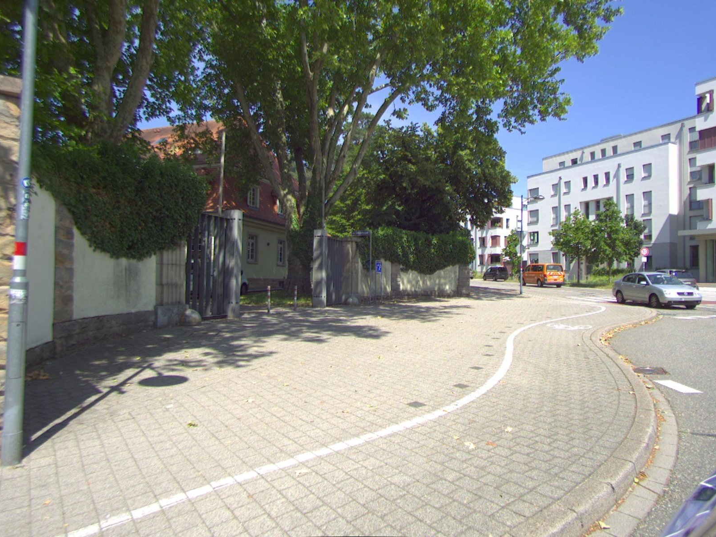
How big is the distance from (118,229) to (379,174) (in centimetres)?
2052

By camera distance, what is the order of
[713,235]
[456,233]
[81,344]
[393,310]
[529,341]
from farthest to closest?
1. [713,235]
2. [456,233]
3. [393,310]
4. [529,341]
5. [81,344]

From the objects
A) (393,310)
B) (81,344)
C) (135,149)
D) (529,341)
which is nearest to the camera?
(81,344)

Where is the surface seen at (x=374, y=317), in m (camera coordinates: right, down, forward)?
(0.49, 1.40, 13.18)

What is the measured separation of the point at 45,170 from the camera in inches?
251

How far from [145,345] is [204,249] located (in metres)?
4.22

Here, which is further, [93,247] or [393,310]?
[393,310]

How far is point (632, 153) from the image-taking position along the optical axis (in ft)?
159

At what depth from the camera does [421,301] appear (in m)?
20.0

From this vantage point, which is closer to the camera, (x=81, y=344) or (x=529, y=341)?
(x=81, y=344)

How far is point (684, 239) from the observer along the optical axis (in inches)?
1776

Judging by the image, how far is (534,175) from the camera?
59.9 m

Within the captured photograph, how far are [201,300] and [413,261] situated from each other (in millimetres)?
13057

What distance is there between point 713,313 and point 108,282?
709 inches

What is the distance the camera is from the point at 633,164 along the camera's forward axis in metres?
48.4

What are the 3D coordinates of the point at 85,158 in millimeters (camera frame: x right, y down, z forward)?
(-4725, -1842, 7688)

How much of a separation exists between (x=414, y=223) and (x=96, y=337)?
2218 centimetres

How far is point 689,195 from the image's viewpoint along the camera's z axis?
44.8 m

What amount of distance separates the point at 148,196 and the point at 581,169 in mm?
55571

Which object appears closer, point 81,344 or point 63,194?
point 63,194

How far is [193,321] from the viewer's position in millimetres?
10465

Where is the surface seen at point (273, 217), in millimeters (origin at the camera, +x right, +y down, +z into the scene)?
(-6251, -3675, 32908)

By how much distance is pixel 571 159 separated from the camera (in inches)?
2234
